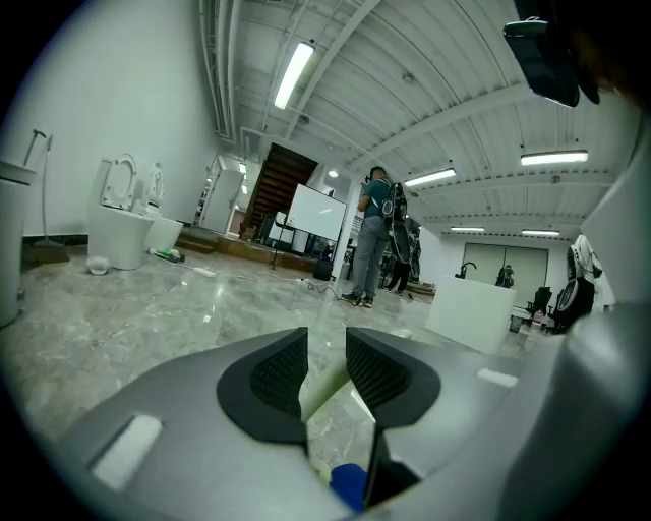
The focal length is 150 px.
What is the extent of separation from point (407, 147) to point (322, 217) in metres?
2.149

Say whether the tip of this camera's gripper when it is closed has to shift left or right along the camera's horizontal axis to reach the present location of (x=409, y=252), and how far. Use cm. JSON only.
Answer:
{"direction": "right", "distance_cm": 85.7}

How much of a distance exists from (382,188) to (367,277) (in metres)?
1.018

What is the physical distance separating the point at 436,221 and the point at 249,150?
616.4cm

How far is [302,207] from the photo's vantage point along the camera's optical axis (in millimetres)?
2797

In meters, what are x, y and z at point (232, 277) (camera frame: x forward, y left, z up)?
(1.377, 0.965, -0.207)

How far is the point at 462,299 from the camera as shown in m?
1.103

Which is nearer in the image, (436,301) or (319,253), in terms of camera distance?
(436,301)

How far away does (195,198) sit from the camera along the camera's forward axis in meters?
2.796

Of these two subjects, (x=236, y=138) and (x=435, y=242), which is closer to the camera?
(x=236, y=138)

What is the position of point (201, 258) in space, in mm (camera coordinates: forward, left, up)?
(1654, 1648, -31)

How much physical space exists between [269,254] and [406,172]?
3.557m

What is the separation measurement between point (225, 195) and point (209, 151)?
145.6cm

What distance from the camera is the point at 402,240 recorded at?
1.538 meters

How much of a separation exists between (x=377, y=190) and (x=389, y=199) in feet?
0.567

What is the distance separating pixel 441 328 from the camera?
1.189 metres

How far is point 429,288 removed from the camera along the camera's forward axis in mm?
5330

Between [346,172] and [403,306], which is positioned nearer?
[403,306]

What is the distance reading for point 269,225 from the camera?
14.172ft

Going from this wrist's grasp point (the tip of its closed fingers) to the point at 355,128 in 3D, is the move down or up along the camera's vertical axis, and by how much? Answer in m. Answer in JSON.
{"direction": "up", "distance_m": 2.378}

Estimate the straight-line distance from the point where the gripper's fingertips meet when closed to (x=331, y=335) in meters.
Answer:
0.841

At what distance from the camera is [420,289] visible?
16.855ft

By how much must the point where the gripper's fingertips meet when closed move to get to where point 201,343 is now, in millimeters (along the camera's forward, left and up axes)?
(331, 495, -280)

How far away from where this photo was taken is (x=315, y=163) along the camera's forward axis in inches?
141.61

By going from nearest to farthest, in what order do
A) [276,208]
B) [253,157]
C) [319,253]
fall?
[253,157]
[276,208]
[319,253]

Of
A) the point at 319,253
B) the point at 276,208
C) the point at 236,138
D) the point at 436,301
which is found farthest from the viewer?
the point at 319,253

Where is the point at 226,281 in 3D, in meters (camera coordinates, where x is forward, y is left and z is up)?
(1.215, 0.920, -0.222)
